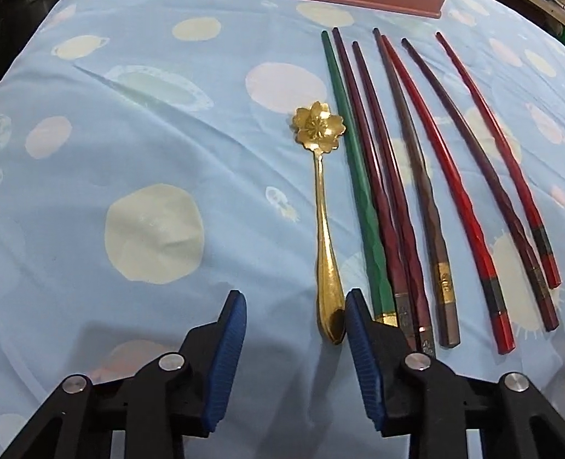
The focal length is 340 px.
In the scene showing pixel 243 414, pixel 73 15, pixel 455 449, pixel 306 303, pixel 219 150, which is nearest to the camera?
pixel 455 449

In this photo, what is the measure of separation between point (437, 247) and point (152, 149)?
146mm

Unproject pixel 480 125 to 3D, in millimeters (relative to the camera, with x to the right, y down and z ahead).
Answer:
(140, -72, 201)

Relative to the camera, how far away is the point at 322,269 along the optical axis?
139 millimetres

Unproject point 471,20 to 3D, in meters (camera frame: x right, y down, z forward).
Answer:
(0.220, -0.242, 0.291)

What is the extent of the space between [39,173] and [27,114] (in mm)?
52

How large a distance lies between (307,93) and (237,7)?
111 millimetres

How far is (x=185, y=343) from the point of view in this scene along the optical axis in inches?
3.48

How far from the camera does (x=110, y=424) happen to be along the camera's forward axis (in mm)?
66

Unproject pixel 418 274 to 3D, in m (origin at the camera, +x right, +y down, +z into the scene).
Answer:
(0.061, 0.021, 0.142)

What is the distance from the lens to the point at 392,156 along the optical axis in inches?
6.66

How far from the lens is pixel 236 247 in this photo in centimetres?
13.8

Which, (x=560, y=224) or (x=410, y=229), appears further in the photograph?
(x=560, y=224)

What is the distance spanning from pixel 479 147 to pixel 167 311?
0.201 m

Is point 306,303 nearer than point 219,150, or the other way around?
point 306,303

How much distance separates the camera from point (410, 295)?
13.9cm

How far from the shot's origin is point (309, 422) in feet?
0.367

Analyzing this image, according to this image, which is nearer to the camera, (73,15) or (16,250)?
(16,250)

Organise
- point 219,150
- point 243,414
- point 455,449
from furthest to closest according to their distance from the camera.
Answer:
1. point 219,150
2. point 243,414
3. point 455,449

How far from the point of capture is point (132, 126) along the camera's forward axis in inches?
6.14

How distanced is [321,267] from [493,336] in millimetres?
94

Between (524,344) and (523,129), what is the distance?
175 mm

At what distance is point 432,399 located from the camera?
0.205 feet
